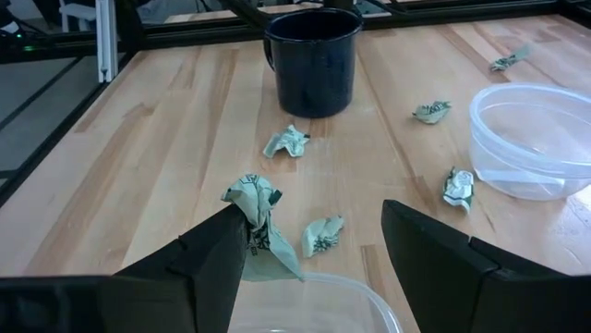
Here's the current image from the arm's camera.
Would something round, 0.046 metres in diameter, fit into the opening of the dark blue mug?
Yep
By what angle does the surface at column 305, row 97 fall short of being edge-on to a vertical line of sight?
~1 deg
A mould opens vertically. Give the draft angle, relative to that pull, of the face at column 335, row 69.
~2 deg
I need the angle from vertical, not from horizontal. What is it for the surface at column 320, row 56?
~5 deg
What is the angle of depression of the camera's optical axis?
~44 deg
